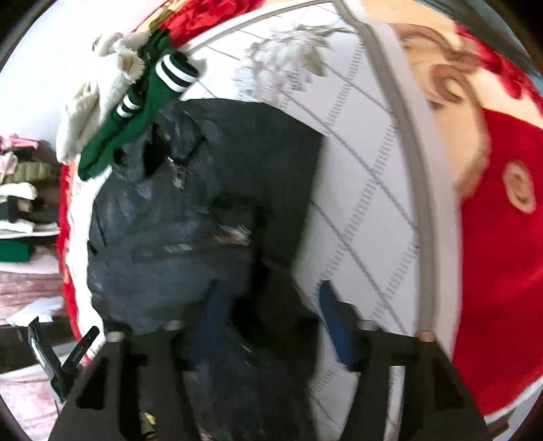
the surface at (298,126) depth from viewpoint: 14.0 cm.
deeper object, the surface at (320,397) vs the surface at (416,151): The surface at (320,397).
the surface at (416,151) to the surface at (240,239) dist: 13.7 cm.
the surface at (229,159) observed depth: 16.0 cm.
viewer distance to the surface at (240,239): 15.2 cm.
